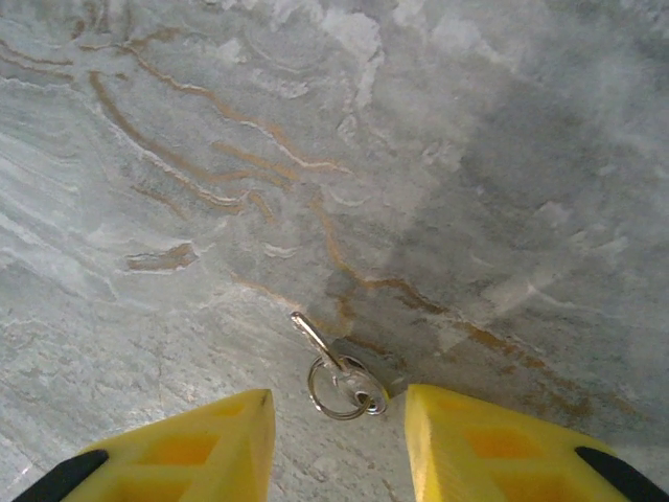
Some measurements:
Q1. Verify: the surface at (255, 153) has smaller depth from the camera than the surface at (7, 142).
A1. yep

Q2. Let me check the distance from the key located at (332, 366) to the surface at (134, 152). Use centimeters. No need to be exact. Just the number.
A2. 7

Q3. Estimate the distance between the camera and the surface at (244, 138). Use centimeters. No need to be exact. Just the number.
A3. 9

Q4. depth from camera for the key located at (332, 366)
Use centimeters. No need to be exact. Just the number.
A4. 10

Q5. how far away is the surface at (17, 51) from the surface at (255, 153)
Use centimeters. No need to be exact. Just the number.
A5. 8

